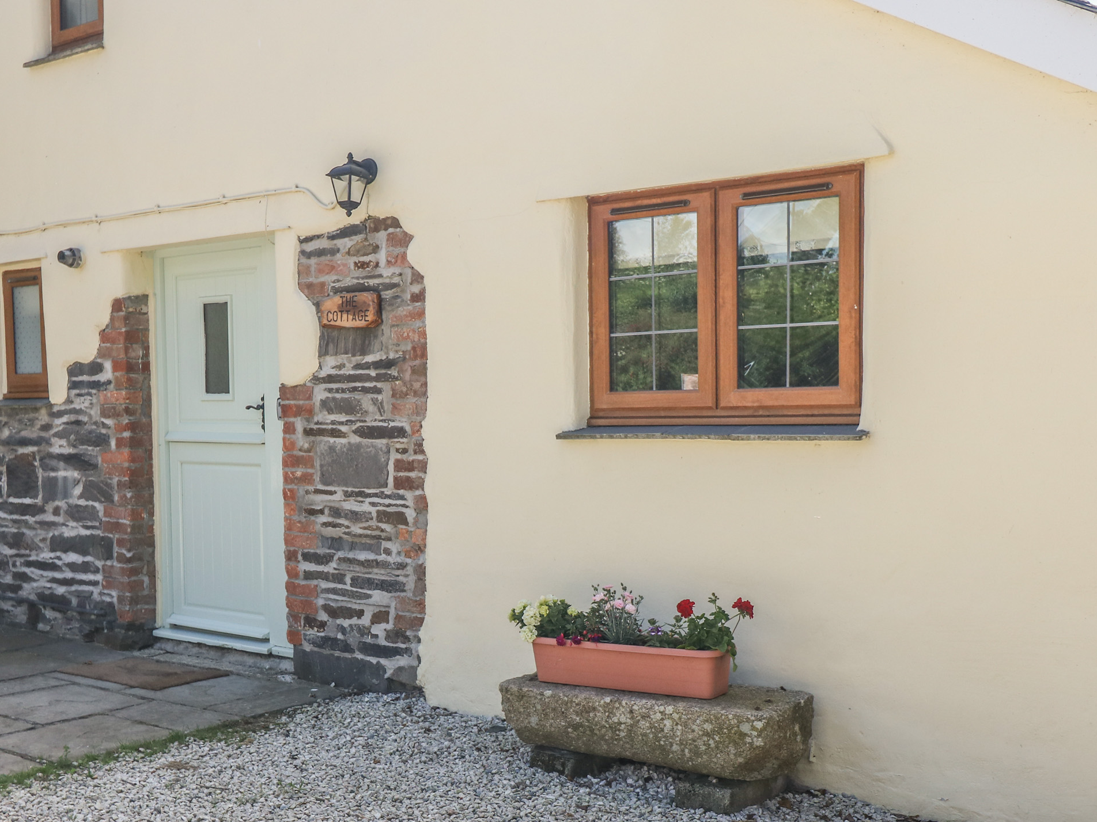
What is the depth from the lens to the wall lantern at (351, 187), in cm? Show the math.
Edges: (375, 161), (337, 204)
True span across the view ~ 24.9 cm
Span in pixels = sqrt((375 - 337)**2 + (204 - 161)**2) = 57 px
Focal length ~ 1290 px
Depth = focal length * true span / span in pixels = 1290 * 24.9 / 57 = 563.5 cm
